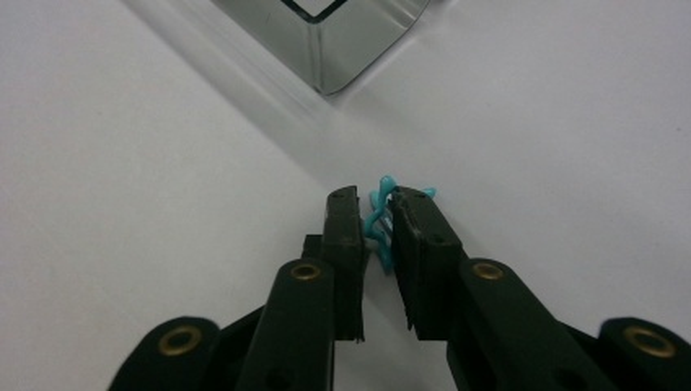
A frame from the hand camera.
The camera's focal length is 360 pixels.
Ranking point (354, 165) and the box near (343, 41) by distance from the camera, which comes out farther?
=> The farther one is point (354, 165).
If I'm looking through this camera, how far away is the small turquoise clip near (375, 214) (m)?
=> Looks like 0.10 meters.
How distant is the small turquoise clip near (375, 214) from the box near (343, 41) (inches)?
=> I'd say 2 inches.
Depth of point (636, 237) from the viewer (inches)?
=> That's 5 inches.
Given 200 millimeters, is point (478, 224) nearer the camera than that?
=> yes
